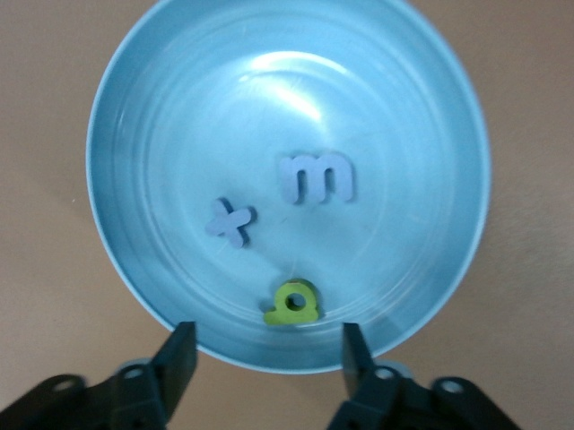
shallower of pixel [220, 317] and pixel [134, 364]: Pixel [134, 364]
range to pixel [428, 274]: 16.8 cm
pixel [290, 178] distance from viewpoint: 17.9 cm
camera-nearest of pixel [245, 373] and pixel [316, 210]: Pixel [316, 210]
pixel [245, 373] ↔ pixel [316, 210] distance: 12.2 cm
